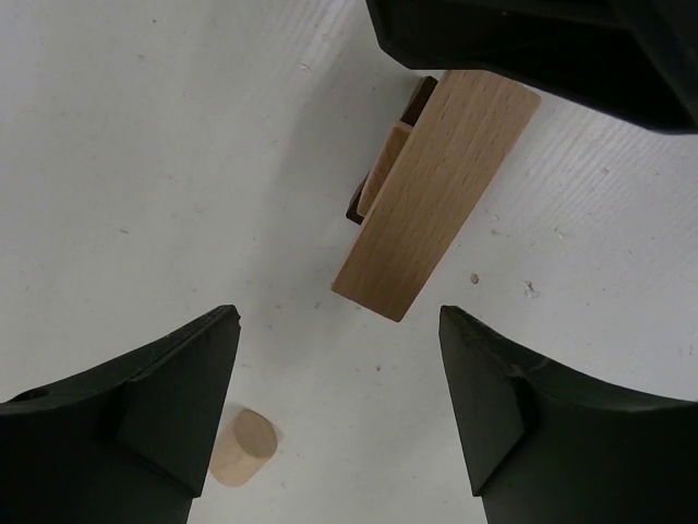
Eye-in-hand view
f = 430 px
Weighing the pale tan wooden plank at (473, 119) against the pale round wooden cylinder at (245, 444) for camera distance, the nearer is the pale tan wooden plank.
The direct distance between the pale tan wooden plank at (473, 119) and the pale round wooden cylinder at (245, 444) works out to 19.7 cm.
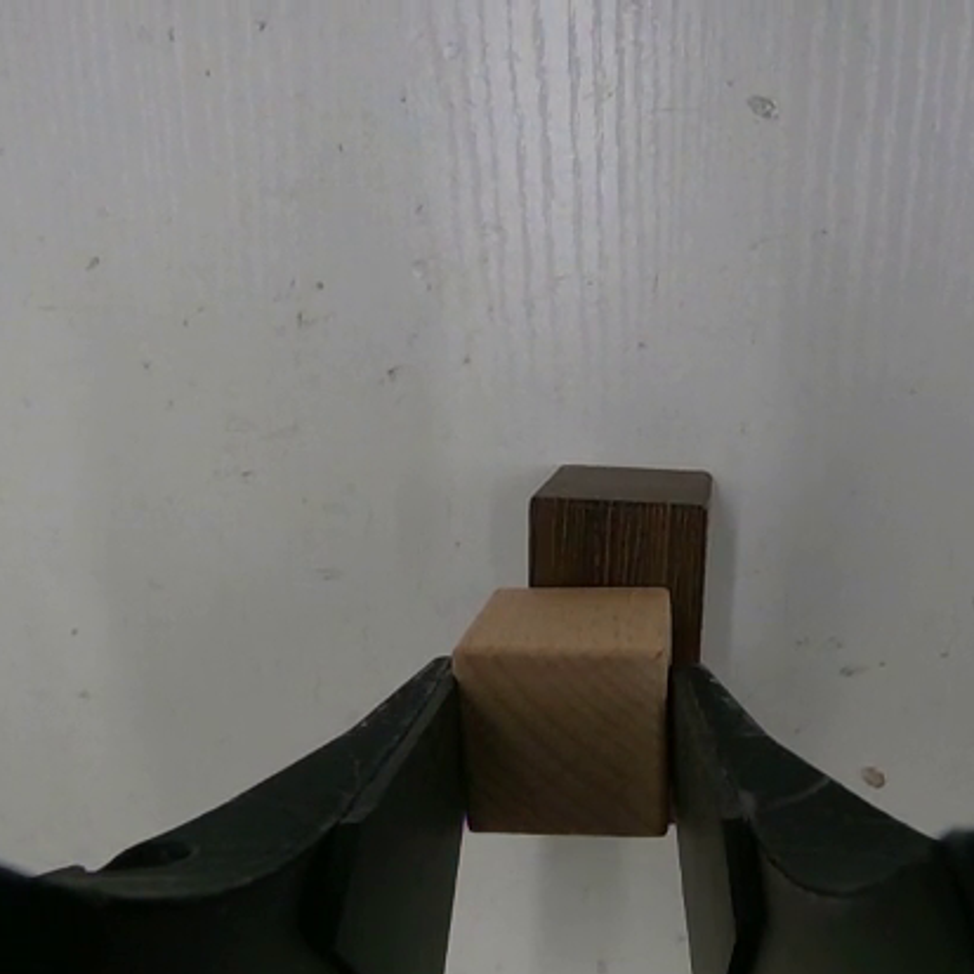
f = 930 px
Weighing the tan cube at (562, 670) against the dark brown block at (604, 524) for camera distance, the nearer is the tan cube.
The direct distance between the dark brown block at (604, 524) and the tan cube at (562, 670) works out to 3.2 cm.
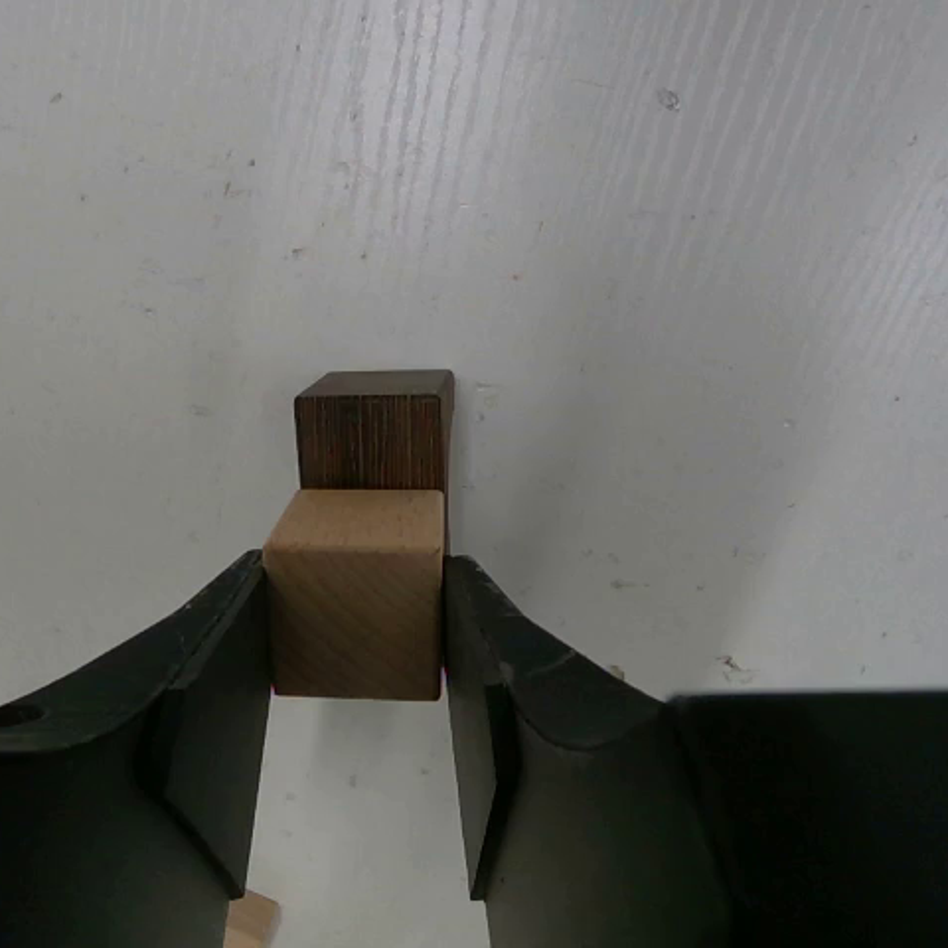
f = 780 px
Weighing the tan cube at (352, 557) against the dark brown block at (374, 429) for camera distance, the nearer is the tan cube.
The direct distance between the dark brown block at (374, 429) and the tan cube at (352, 557) works out to 3.1 cm.
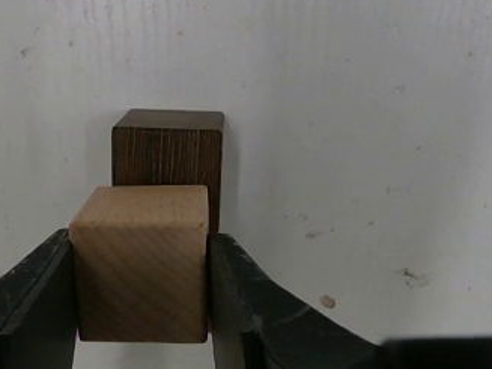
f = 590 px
Weighing the tan cube at (139, 238) against the dark brown block at (158, 145) for camera distance, the nearer is the tan cube.
The direct distance between the dark brown block at (158, 145) and the tan cube at (139, 238) works out to 3.5 cm.
